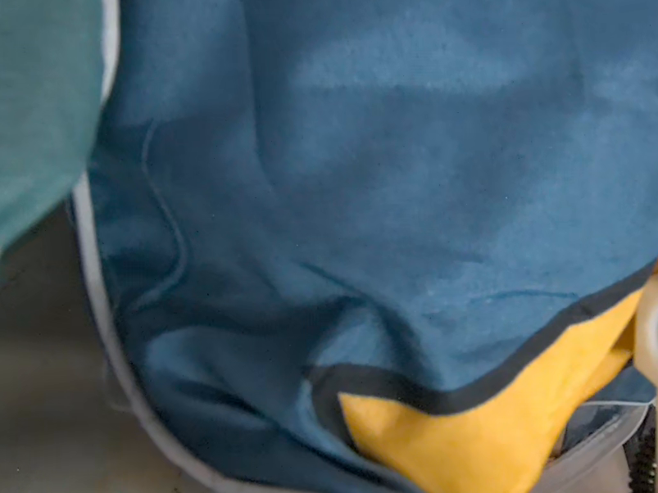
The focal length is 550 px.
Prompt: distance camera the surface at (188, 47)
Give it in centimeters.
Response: ~9.6 centimeters

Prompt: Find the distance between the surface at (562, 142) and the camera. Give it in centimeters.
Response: ~10.2 centimeters

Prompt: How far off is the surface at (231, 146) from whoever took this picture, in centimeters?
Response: ~9.3 centimeters

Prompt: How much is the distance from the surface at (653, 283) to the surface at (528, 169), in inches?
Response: ~2.4 inches

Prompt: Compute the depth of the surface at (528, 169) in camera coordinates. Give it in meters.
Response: ~0.098 meters

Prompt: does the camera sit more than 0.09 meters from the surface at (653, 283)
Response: yes

